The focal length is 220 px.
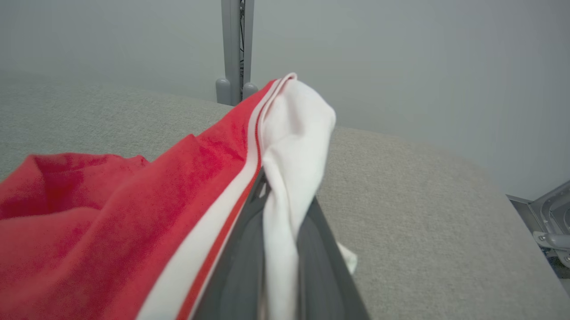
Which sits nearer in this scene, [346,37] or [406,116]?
[346,37]

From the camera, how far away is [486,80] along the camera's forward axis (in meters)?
0.460

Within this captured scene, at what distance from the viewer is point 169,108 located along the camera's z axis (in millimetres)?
272

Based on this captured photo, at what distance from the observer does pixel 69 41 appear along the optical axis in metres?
0.517

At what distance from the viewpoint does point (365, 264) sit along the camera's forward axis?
0.171 m

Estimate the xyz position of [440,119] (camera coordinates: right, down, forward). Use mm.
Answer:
(399, -97, 547)

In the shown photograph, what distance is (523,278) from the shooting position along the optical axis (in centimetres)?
18.5

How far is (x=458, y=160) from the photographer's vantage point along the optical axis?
0.288 meters

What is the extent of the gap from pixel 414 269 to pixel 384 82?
439 millimetres

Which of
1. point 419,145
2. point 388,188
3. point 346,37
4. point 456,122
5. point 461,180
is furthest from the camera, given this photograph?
point 456,122

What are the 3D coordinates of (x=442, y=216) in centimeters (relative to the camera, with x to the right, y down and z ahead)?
(16.0, 6.0, 21.6)

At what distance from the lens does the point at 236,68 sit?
52.8 centimetres

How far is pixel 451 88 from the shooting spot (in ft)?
1.595

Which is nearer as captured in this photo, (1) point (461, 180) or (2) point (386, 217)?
(2) point (386, 217)

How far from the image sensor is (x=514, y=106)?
19.31 inches

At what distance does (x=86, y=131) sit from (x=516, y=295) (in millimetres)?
434

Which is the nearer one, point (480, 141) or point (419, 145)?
point (419, 145)

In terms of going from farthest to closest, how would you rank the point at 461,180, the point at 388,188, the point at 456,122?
1. the point at 456,122
2. the point at 461,180
3. the point at 388,188

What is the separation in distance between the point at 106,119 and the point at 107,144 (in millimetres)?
46

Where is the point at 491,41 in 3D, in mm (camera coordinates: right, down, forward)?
(408, -228, 406)

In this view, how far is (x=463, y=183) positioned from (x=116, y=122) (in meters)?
0.408

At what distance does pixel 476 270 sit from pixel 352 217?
11.6 cm

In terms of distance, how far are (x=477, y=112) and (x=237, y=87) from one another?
60.1cm
